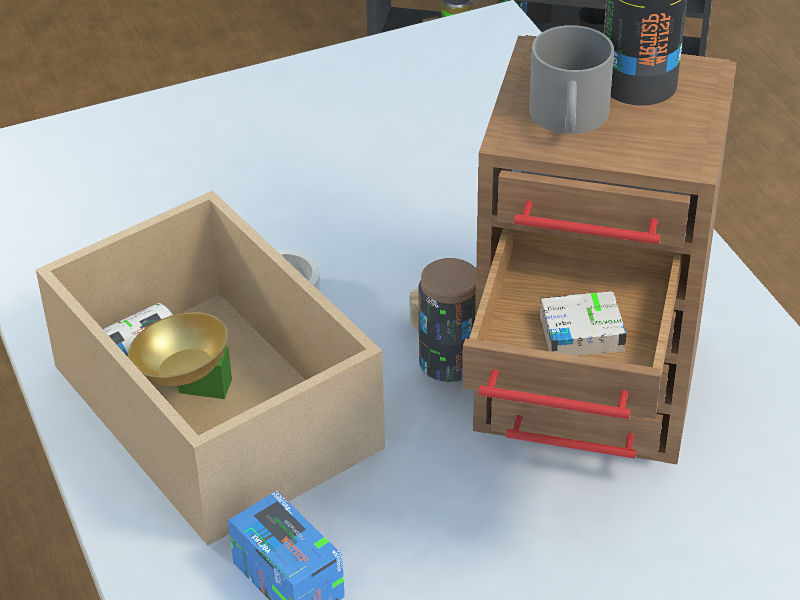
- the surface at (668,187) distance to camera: 1.89 m
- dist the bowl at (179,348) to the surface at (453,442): 0.37 m
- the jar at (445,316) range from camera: 2.20 m
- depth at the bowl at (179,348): 2.24 m
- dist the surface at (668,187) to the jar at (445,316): 0.41 m
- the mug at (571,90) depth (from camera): 1.88 m
